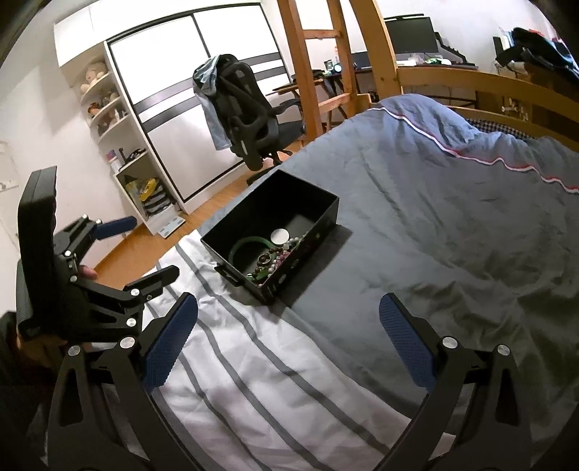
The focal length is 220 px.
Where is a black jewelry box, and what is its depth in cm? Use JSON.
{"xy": [288, 203], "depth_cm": 39.5}
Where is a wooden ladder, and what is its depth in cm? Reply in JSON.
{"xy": [353, 102], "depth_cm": 76.8}
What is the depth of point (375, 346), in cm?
20.1
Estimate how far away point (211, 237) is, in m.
0.314
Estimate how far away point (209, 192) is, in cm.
206.0
